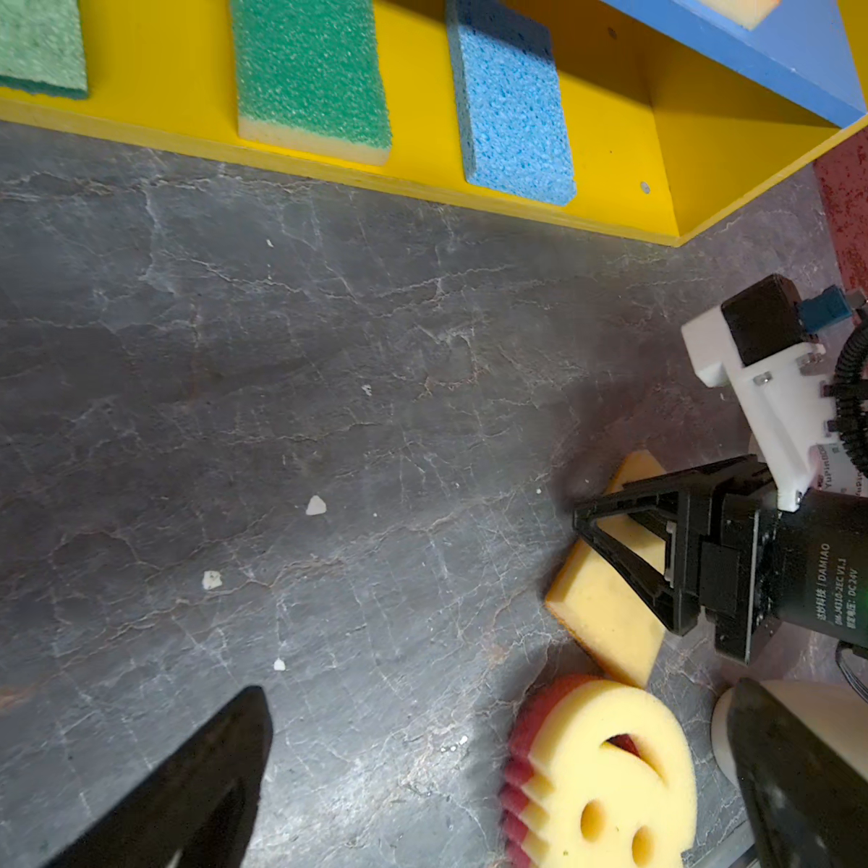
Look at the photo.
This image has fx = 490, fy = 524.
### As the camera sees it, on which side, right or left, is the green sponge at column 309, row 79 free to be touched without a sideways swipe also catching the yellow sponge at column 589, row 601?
left

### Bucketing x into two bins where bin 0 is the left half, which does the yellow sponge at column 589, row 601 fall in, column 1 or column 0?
column 1

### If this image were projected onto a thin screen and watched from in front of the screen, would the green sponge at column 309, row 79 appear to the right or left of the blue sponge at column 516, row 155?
left

